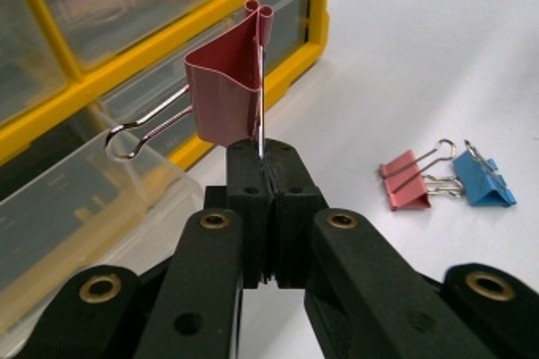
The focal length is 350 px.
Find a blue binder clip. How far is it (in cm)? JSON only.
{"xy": [487, 191], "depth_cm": 23.5}
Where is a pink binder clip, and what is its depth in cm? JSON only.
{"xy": [407, 189], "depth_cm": 24.6}
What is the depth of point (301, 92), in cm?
35.4
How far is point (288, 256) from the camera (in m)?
0.08
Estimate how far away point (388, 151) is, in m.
0.29
